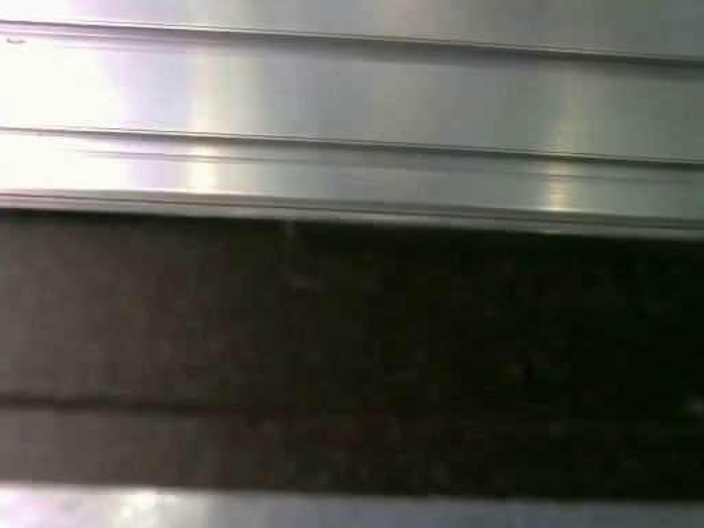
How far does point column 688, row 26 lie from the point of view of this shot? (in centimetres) about 20.7 centimetres
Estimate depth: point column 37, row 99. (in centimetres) about 20.6 centimetres
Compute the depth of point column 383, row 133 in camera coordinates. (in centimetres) about 20.7 centimetres
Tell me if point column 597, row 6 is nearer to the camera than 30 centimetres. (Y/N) Y
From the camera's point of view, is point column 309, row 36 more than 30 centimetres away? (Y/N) N
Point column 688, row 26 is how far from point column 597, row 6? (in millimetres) about 36 millimetres
